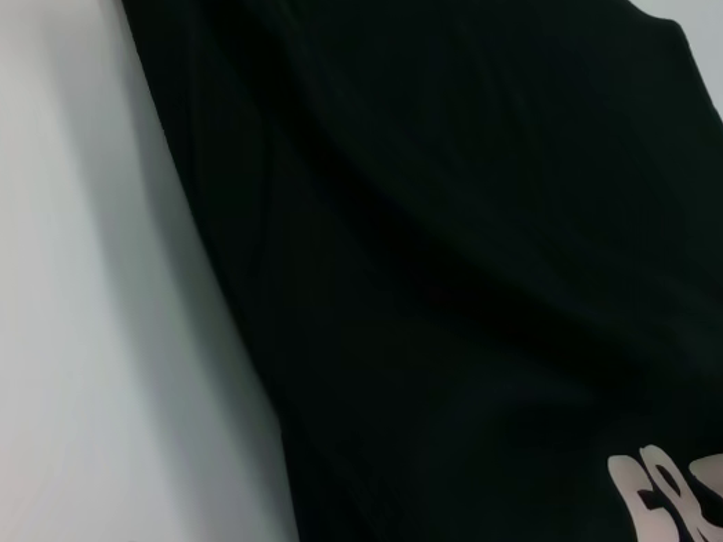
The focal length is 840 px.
The lettering @ (696,516) lies at a distance from the shirt @ (450,294) of about 120 millimeters.
The spot at pixel (716,48) lies at a distance from the spot at pixel (209,59) of about 506 millimeters.
The spot at pixel (643,58) lies at a distance from the spot at pixel (628,86) of about 44 millimeters.
The spot at pixel (620,250) lies at a distance from the spot at pixel (250,257) of about 209 millimeters.
Comparing how far the lettering @ (696,516) and the spot at pixel (250,257) are from the camera, the farther is the lettering @ (696,516).
